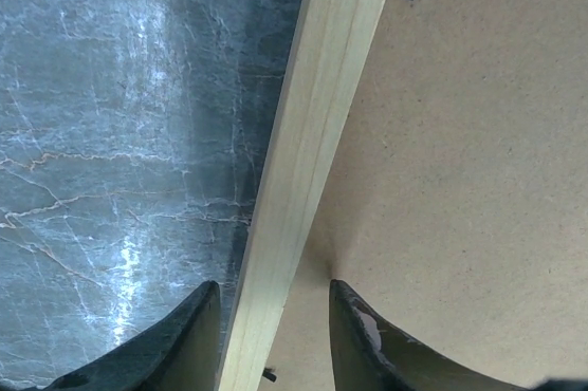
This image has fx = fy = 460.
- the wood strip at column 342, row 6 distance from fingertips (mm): 87
